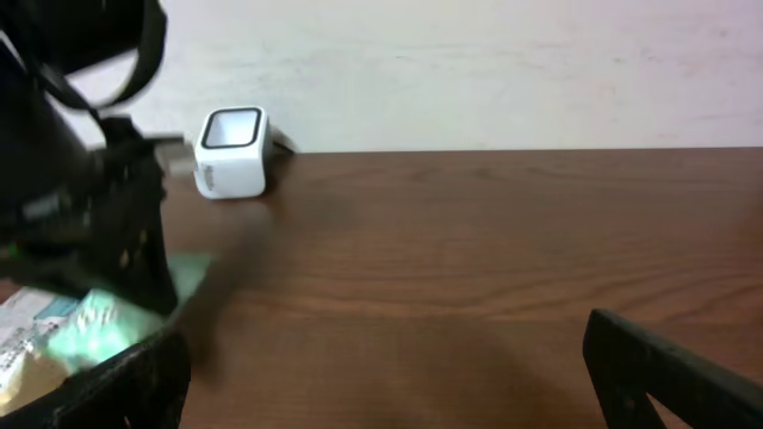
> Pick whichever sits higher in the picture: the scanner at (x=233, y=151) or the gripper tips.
The scanner at (x=233, y=151).
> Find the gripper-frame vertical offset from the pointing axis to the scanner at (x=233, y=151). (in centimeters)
Down by 5.6 centimeters.
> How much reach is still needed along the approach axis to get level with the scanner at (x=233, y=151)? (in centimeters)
Around 38.5 centimeters.
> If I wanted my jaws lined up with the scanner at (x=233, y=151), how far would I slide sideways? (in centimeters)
Left by 17.9 centimeters.
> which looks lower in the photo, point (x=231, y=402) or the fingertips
Point (x=231, y=402).
